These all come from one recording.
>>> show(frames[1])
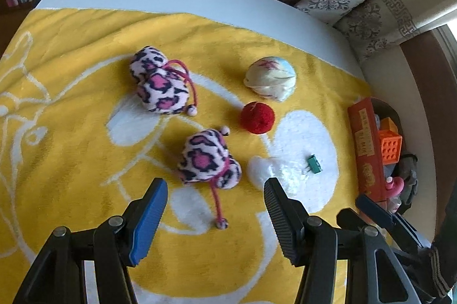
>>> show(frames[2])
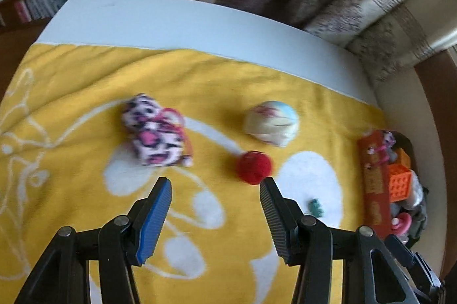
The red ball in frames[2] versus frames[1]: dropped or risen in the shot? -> dropped
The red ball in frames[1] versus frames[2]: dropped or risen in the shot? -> risen
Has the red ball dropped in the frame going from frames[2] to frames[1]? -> no
